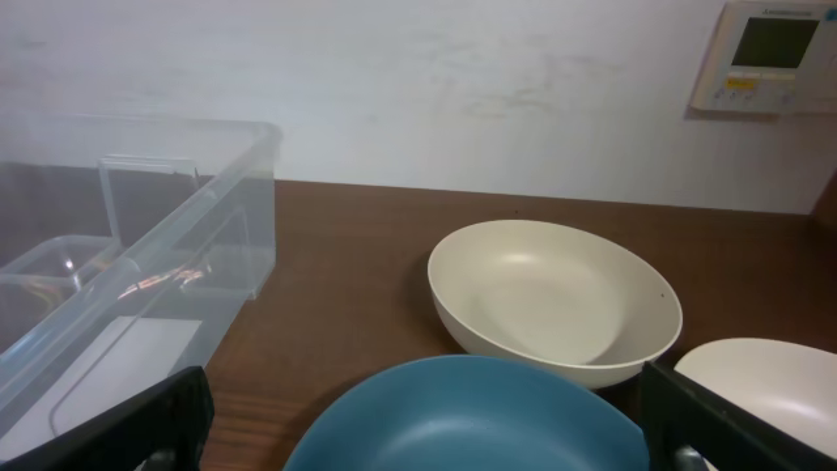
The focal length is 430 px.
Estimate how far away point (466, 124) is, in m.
0.581
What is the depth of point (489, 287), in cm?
41.6
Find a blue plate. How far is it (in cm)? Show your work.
Location: (463, 412)
Edge pixels: (323, 413), (621, 413)
Apparent span = 621 − 323 = 298 px
Actual span ≈ 16.8 cm
Distance from the camera = focal length × actual span / apparent span = 430 × 16.8 / 298 = 24.2 cm
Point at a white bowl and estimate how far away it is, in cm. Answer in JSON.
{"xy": [553, 301], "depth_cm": 40.1}
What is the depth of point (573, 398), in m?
0.253
